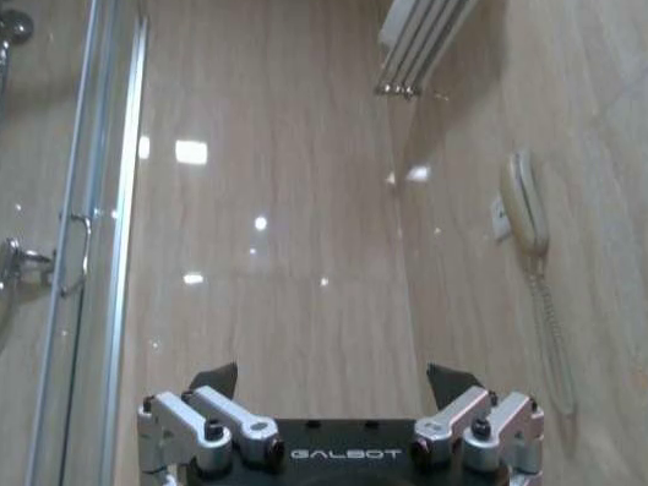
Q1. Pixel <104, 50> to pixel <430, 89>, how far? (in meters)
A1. 1.01 meters

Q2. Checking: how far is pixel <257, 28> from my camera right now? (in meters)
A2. 1.63 meters

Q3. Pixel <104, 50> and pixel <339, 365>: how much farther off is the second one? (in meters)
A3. 0.33 meters

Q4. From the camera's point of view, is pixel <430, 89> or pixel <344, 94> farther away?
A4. pixel <344, 94>

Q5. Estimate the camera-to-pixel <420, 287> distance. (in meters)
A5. 1.40 meters

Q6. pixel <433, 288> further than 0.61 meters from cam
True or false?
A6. true

